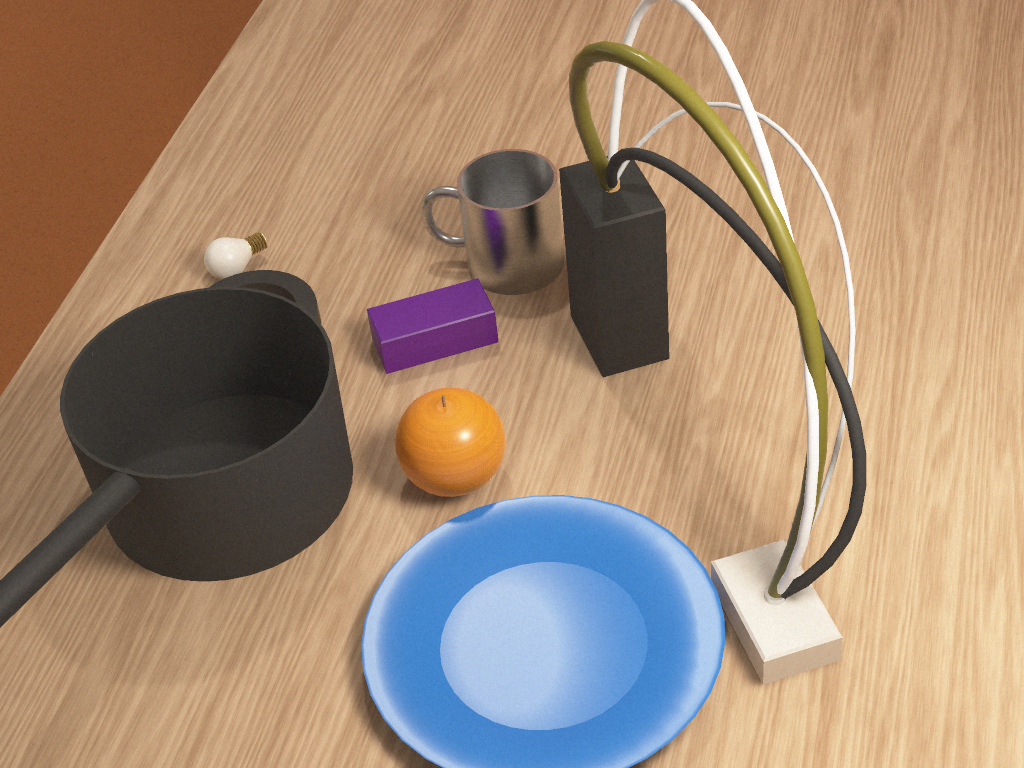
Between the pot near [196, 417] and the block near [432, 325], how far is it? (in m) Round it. 0.2
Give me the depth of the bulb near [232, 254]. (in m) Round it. 1.5
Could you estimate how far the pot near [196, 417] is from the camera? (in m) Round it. 1.3
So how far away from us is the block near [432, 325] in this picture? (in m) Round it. 1.4
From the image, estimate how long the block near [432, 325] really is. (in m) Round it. 0.1
